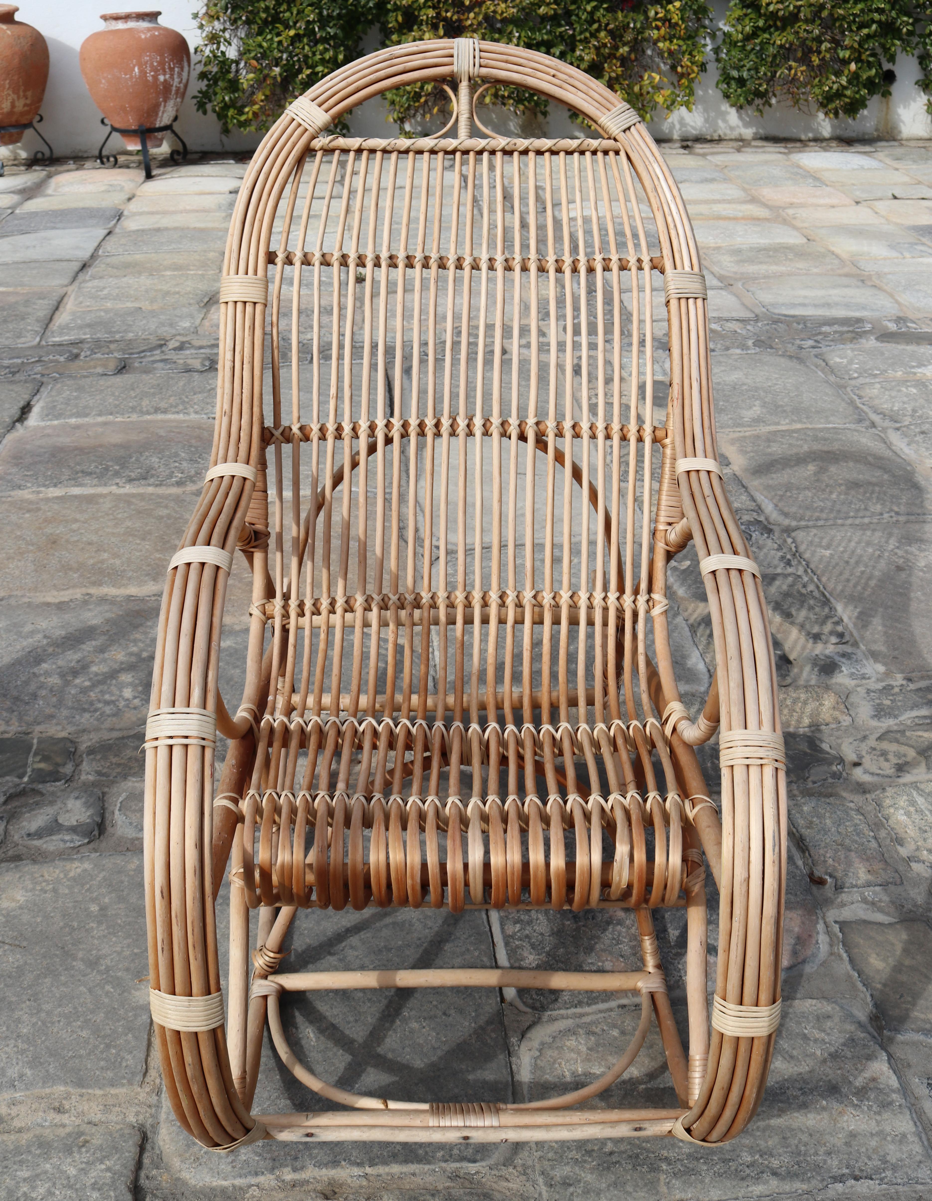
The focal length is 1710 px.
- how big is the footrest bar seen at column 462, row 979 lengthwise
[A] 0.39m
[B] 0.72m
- A
